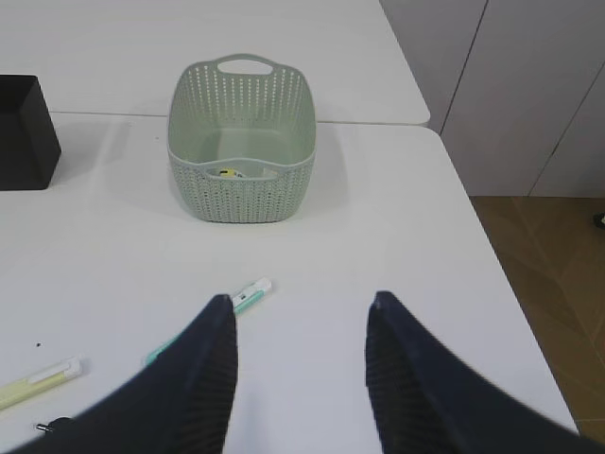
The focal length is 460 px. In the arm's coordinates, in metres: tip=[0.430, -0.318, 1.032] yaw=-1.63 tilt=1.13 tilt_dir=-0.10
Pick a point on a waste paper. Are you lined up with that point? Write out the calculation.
Waste paper: at (228, 172)
Where the gripper would land, going straight down: below the image
Gap right in the image ~ -0.045 m
Gap up in the image ~ 0.248 m
Image right, in the arm's axes = (cos(yaw), sin(yaw)) = (cos(-1.63), sin(-1.63)) = (-0.059, -0.998)
Image up, in the arm's axes = (-sin(yaw), cos(yaw)) = (0.998, -0.059)
Move = gap right * image right + gap up * image up = -0.045 * (-0.059, -0.998) + 0.248 * (0.998, -0.059) = (0.250, 0.030) m
Goal = tip + move = (0.430, -0.318) + (0.250, 0.030) = (0.680, -0.288) m
Distance to move = sqrt(0.250**2 + 0.030**2) = 0.252 m
Lined up (within 0.02 m)? 0.252 >= 0.02, so no
